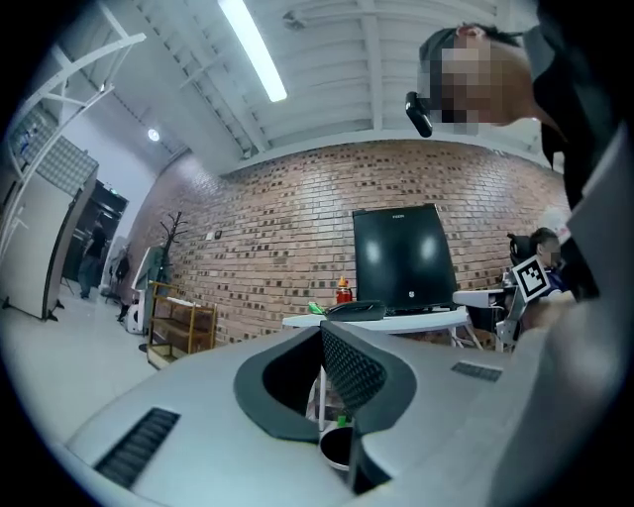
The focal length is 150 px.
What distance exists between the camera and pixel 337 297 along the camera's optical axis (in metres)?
0.592

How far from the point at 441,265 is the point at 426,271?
2.89 inches

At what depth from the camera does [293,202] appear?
4.367 ft

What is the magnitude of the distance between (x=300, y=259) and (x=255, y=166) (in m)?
1.505

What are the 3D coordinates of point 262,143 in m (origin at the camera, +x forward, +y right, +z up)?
(1.751, -0.803, 1.524)

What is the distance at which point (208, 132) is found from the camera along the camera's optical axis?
52.49 inches

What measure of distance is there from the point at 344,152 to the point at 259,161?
1123 mm

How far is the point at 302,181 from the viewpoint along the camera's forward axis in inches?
55.20

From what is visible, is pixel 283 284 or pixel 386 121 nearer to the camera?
pixel 283 284

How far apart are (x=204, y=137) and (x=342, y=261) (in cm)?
226.7

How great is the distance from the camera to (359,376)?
2.55 inches

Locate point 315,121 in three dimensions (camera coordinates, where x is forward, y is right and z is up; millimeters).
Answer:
(1593, -50, 1711)

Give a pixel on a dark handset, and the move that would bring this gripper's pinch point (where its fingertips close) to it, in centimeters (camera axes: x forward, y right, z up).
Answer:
[357,310], offset (31.7, 10.6, -12.5)

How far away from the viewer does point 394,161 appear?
1247mm

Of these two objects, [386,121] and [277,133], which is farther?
[277,133]

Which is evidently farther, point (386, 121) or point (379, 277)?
point (386, 121)

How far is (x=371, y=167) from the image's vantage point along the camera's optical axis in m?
1.277

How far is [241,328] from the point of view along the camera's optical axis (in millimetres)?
1030
